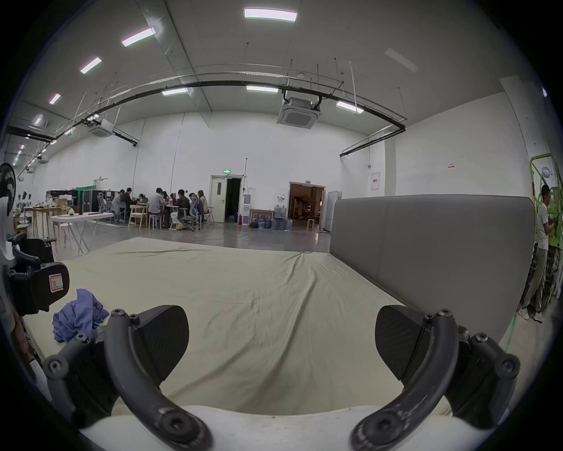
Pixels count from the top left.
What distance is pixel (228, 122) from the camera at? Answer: About 6.42 metres
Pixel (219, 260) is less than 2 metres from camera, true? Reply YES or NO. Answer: YES
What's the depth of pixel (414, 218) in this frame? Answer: About 0.59 metres
